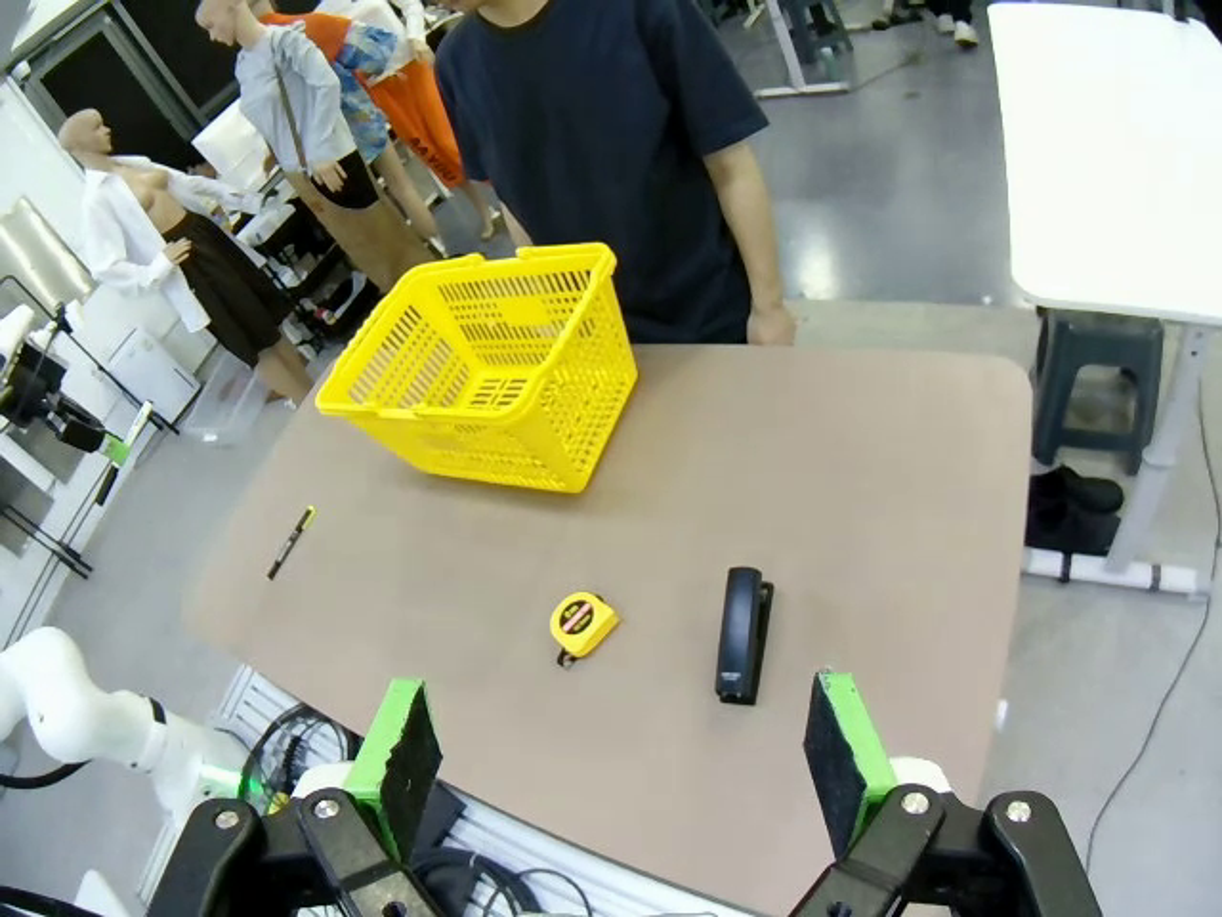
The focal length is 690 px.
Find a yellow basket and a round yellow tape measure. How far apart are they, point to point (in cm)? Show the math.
Yellow basket: pixel (489, 371), depth: about 99.9 cm
Round yellow tape measure: pixel (583, 619), depth: about 67.7 cm
Difference in the image plane: about 33.2 cm
Depth difference = 99.9 - 67.7 = 32.2 cm
Distance = sqrt(difference in the image plane^2 + depth difference^2) = sqrt(33.2^2 + 32.2^2) = 46.3 cm
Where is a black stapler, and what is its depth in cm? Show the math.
Position in the image: (749, 597)
Edges: (735, 701), (752, 569)
Span in the image = sqrt((752 - 735)^2 + (701 - 569)^2) = 133 px
Actual span: about 11.6 cm
Depth = focal length * actual span / span in the image = 690 * 11.6 / 133 = 60.2 cm
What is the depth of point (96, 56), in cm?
274.6
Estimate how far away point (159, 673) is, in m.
2.371
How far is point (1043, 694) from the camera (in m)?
1.221
